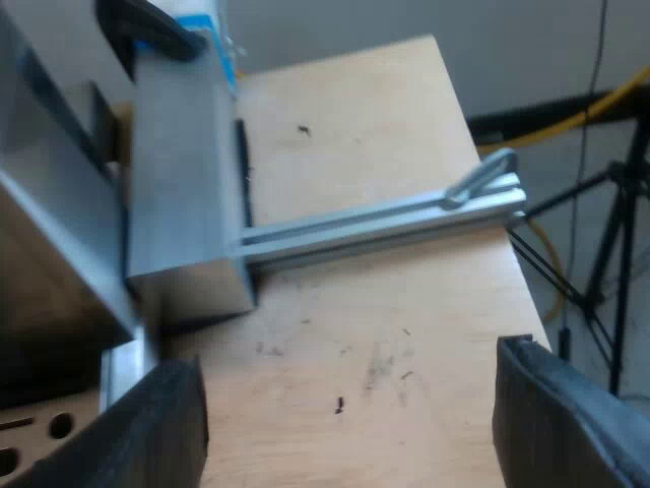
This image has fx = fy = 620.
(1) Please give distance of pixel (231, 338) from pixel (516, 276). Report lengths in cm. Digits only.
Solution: 23.7
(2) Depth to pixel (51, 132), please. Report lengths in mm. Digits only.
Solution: 407
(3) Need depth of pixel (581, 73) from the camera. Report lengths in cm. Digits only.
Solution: 140.1
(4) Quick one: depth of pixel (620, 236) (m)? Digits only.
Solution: 1.031
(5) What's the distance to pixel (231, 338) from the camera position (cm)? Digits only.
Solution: 50.9
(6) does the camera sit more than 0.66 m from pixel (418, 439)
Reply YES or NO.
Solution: NO.
